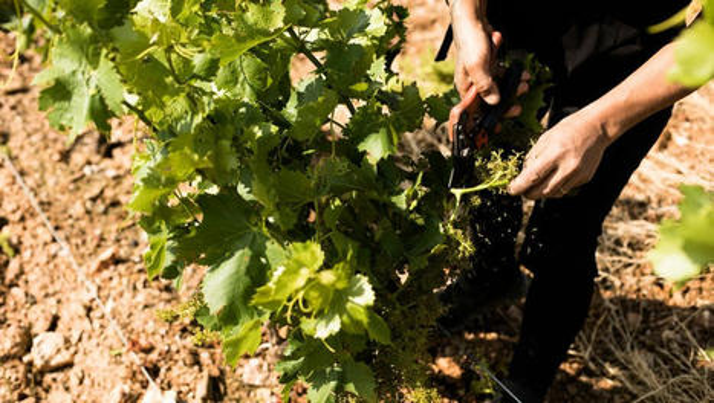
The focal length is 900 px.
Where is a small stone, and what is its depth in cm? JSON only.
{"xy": [49, 351], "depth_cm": 163.5}
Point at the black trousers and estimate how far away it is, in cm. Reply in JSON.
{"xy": [584, 209], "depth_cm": 133.7}
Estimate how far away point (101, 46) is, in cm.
94.3
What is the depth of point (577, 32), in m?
1.287
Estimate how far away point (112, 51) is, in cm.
96.1
